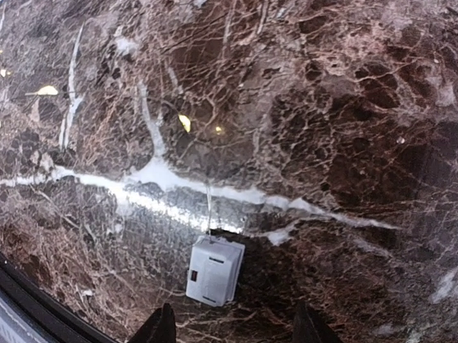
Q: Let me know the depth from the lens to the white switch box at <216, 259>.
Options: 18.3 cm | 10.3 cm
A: 10.3 cm
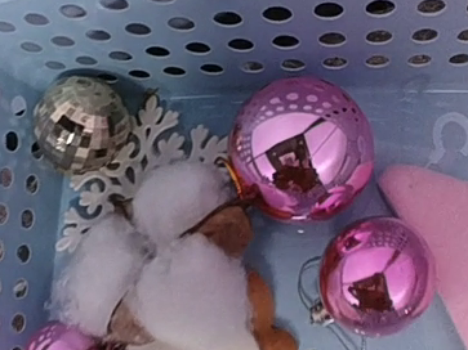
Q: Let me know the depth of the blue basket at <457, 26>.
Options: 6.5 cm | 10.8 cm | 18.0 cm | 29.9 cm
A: 10.8 cm
